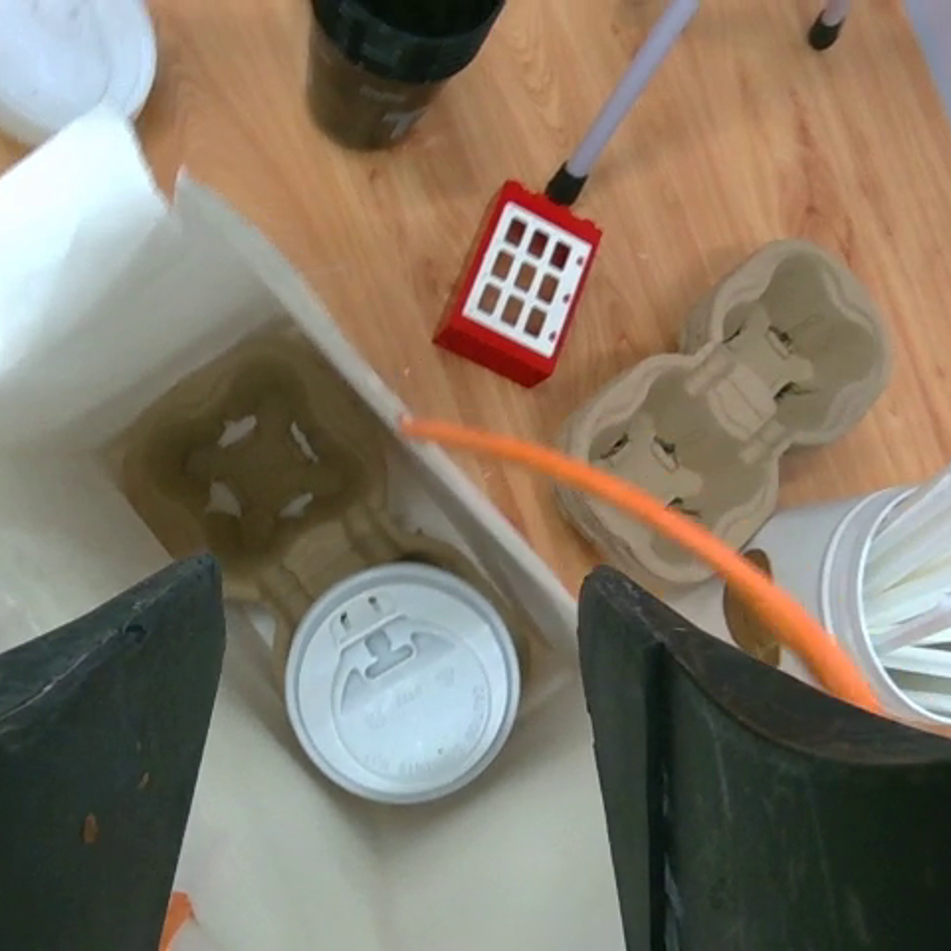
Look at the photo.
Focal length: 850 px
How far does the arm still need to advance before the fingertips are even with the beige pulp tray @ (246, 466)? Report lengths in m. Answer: 0.176
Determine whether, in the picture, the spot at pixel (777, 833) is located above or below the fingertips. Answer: Below
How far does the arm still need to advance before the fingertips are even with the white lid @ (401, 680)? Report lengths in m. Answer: 0.057
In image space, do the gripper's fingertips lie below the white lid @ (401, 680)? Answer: No
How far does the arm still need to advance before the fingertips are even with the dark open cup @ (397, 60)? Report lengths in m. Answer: 0.303
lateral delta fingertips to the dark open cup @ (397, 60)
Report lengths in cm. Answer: left 1.1
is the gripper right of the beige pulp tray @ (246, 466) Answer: Yes
